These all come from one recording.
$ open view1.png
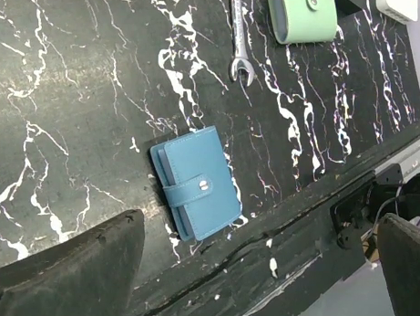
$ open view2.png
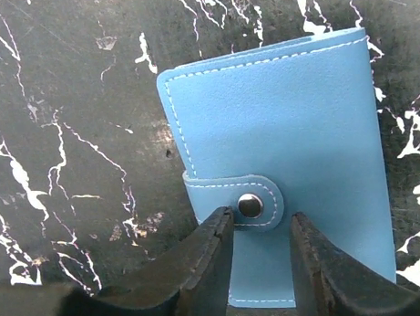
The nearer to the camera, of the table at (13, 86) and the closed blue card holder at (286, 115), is the closed blue card holder.
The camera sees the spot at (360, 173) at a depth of 13.3 centimeters.
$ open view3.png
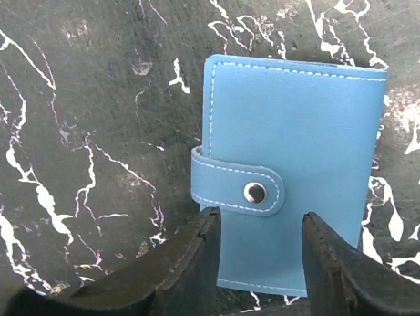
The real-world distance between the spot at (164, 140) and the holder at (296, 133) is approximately 7.1 centimeters.
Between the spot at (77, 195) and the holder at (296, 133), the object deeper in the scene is the spot at (77, 195).
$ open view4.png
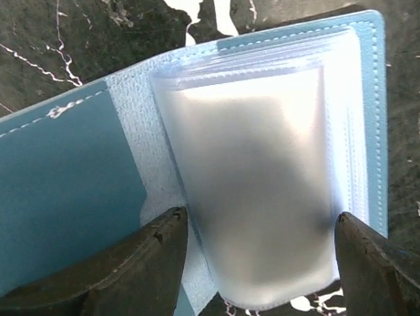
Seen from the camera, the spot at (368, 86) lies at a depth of 13.8 centimeters.
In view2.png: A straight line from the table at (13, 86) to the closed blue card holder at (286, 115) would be 13.5 centimeters long.
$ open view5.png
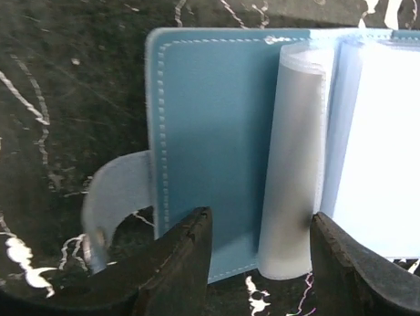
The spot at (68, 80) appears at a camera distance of 15.2 centimeters.
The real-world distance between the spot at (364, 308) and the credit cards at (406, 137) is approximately 10.7 centimeters.
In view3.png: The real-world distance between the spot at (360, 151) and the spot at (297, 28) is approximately 6.0 centimeters.
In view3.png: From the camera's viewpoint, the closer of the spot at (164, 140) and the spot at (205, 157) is the spot at (205, 157).
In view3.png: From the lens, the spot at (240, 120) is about 15.8 centimeters away.
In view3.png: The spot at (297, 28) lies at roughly 16.8 centimeters from the camera.
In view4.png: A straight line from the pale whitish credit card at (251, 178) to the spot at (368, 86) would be 5.6 centimeters long.
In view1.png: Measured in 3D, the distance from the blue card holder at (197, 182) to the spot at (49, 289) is 31.5 centimeters.
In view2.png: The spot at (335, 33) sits 12.2 centimeters from the camera.
